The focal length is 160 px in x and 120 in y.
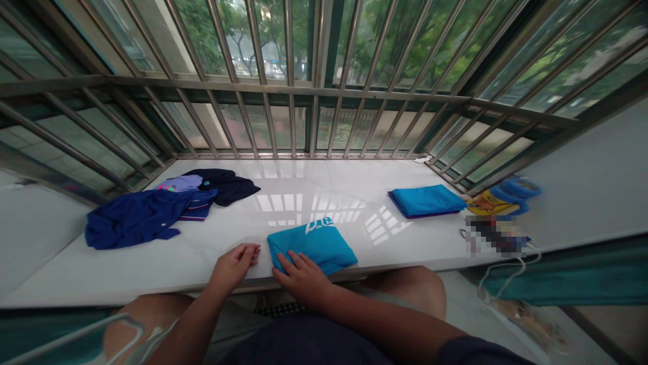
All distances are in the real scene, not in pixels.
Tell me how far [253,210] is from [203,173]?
0.771 m

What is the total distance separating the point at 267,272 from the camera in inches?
17.04

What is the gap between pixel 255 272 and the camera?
431 mm

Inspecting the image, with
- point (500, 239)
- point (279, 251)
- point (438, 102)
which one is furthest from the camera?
point (438, 102)

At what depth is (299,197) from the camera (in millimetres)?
1364

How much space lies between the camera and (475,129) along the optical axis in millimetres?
747

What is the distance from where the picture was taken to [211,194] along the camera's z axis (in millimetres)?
582

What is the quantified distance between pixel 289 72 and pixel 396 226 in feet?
5.048

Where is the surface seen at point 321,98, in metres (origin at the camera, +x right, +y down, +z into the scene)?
(0.009, -0.444, 0.668)

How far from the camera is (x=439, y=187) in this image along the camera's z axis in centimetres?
66.6

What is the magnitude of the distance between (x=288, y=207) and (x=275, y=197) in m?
0.241

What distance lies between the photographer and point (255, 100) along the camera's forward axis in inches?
27.61

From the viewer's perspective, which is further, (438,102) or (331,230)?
(438,102)

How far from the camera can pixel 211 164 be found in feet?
2.627

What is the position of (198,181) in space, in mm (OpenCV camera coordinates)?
(-494, 21, 640)

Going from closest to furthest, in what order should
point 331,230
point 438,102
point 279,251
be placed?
point 279,251, point 331,230, point 438,102

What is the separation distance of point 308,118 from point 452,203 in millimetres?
778

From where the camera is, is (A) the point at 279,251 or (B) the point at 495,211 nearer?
(A) the point at 279,251

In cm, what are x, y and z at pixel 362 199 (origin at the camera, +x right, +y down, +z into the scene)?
(32.8, 22.2, 119.6)

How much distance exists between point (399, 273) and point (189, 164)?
1.150 metres

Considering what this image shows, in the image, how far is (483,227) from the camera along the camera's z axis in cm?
60.0

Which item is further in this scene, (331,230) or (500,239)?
(500,239)

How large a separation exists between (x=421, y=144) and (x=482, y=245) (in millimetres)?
730
